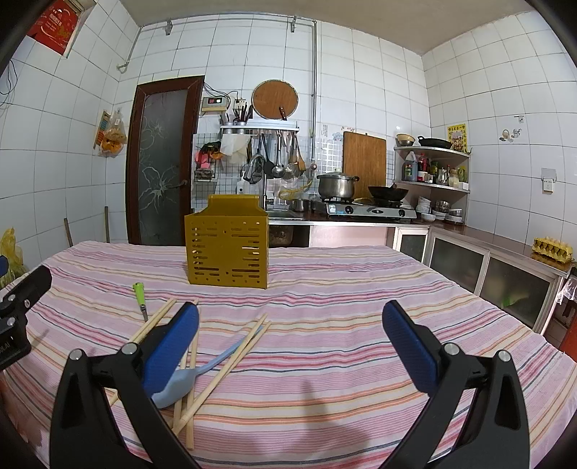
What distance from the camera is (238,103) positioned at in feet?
4.855

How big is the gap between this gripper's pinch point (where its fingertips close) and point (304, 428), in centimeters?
11.9

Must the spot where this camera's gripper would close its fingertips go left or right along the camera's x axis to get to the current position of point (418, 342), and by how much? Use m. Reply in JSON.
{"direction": "right", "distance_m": 0.049}

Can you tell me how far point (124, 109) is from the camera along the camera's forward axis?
1300mm

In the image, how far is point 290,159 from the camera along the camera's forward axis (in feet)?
5.302

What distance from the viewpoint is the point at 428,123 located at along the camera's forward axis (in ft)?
5.990

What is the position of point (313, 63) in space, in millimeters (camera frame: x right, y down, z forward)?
(209, -1527, 1514)

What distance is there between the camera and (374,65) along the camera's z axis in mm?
1596

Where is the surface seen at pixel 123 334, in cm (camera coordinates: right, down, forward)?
(-21.6, 12.7, 20.8)

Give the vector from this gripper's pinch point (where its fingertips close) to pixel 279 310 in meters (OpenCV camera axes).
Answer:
(-0.016, 0.073, 0.189)

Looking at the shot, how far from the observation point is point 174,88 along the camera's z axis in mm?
1369

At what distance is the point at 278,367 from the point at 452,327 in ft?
0.831

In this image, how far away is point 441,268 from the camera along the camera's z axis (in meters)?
1.289

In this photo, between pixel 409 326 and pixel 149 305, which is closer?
pixel 409 326

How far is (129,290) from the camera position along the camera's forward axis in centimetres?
31.7

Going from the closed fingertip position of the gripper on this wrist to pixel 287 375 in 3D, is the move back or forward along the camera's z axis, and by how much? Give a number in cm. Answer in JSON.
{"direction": "forward", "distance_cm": 6.4}

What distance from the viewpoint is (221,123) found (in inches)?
58.72

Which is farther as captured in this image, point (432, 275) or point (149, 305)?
point (432, 275)

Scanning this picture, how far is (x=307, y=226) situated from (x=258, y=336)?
101.4cm

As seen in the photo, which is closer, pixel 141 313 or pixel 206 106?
pixel 141 313

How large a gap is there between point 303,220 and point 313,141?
0.810 m

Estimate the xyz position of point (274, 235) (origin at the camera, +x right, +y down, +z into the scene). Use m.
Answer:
(-0.087, -0.010, 1.282)

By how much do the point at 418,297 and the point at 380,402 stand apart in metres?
0.243

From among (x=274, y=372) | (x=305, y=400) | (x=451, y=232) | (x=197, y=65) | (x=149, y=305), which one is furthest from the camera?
(x=197, y=65)

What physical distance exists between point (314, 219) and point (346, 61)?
1.605 metres

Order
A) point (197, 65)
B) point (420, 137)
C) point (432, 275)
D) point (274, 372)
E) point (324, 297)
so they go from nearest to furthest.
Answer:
1. point (274, 372)
2. point (324, 297)
3. point (432, 275)
4. point (197, 65)
5. point (420, 137)

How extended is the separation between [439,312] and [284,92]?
1815 millimetres
